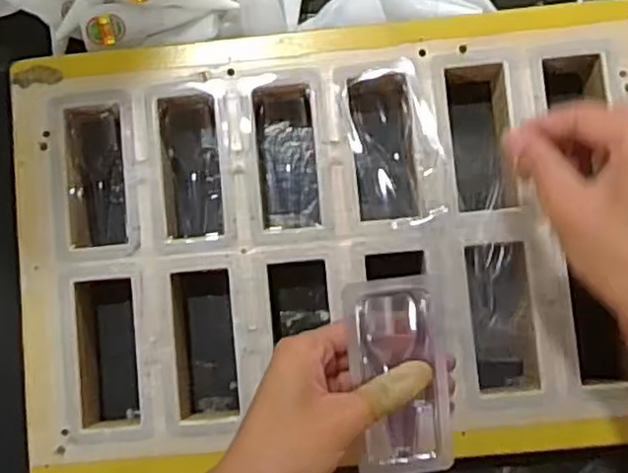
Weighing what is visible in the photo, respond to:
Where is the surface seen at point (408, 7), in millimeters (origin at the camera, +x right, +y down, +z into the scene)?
(63, -154, 469)

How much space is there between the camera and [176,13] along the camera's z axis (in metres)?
0.469

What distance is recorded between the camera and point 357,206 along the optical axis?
1.435 feet

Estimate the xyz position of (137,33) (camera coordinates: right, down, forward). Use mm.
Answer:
(-120, -138, 467)

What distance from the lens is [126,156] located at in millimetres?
443

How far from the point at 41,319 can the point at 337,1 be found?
0.288m

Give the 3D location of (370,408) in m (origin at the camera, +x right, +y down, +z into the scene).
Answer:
(0.029, 0.088, 0.352)

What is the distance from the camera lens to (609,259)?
1.056 ft

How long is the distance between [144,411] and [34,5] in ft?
0.935

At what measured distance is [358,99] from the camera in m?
0.445

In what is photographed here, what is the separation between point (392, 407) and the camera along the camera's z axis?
0.353 meters

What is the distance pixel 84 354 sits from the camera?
443 mm

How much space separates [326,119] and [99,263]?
6.81 inches

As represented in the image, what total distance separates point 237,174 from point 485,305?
7.32 inches

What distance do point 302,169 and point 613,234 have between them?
0.200 metres

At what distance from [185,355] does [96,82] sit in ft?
0.627

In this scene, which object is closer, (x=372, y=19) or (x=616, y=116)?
(x=616, y=116)

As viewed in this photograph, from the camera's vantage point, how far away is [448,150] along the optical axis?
0.439 m

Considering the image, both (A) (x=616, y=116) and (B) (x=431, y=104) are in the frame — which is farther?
(B) (x=431, y=104)

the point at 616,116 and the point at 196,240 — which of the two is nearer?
the point at 616,116

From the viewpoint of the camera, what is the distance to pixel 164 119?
17.58 inches
